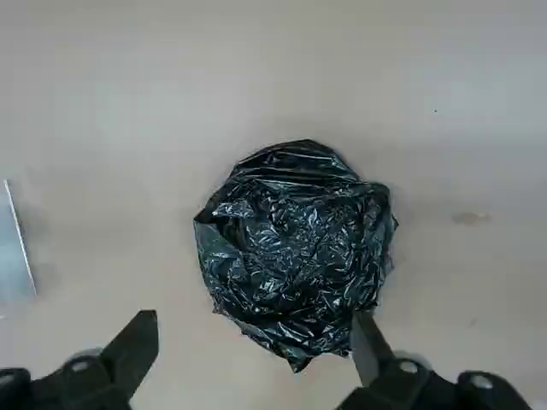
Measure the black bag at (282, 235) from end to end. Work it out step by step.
True size ≈ 32.9 cm
Edges: (219, 189), (375, 305)
Apparent size = √((375 − 219)² + (305 − 189)²) = 194 px
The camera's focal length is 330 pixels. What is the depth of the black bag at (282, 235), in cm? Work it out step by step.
Depth = focal length × true size / apparent size = 330 × 32.9 / 194 = 56.0 cm
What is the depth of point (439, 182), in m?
0.560
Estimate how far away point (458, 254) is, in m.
0.589
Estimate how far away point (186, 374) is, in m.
0.668
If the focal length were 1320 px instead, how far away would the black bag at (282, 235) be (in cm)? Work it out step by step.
Depth = focal length × true size / apparent size = 1320 × 32.9 / 194 = 223.9 cm
